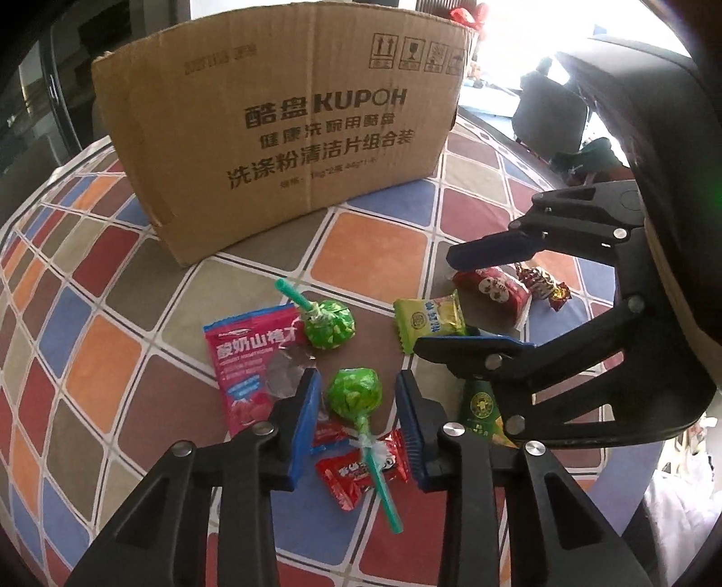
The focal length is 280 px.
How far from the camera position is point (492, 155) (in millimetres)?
287

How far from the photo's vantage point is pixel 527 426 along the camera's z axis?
71 millimetres

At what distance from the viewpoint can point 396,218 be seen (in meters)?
0.203

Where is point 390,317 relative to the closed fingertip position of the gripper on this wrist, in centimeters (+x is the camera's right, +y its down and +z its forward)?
(1.9, -2.9, 3.0)

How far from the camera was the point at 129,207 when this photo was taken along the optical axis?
198 millimetres

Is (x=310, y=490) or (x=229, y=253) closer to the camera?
(x=310, y=490)

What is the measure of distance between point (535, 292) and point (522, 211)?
108 mm

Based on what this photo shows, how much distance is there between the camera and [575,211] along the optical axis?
0.350ft

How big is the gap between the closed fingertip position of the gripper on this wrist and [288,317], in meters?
0.049

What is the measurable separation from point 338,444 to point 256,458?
0.065 m

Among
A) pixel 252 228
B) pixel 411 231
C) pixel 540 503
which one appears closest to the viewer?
pixel 540 503

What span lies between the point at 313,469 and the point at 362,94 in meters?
0.202

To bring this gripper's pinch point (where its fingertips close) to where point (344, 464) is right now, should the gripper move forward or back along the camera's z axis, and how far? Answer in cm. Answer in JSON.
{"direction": "back", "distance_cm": 2.0}

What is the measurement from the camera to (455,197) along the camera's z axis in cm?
22.6

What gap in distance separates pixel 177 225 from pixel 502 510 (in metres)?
0.243

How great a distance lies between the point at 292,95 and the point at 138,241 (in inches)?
6.88

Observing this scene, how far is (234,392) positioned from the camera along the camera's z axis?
116 millimetres

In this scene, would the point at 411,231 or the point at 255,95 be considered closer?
the point at 255,95

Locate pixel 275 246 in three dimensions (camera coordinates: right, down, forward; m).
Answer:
(-0.056, -0.042, 0.180)

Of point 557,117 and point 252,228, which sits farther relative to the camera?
point 557,117

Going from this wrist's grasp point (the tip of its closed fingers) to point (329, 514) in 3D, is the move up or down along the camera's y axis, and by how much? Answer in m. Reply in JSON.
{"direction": "down", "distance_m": 0.064}

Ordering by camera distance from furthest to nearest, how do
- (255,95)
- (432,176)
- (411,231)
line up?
(432,176), (411,231), (255,95)

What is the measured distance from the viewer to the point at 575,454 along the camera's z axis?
115 mm

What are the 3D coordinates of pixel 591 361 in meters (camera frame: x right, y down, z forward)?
(0.083, 0.019, 0.071)

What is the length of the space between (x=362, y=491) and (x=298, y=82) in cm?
19.6

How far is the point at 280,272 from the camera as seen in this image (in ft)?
0.558

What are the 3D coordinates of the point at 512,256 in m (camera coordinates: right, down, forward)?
(0.084, -0.028, 0.132)
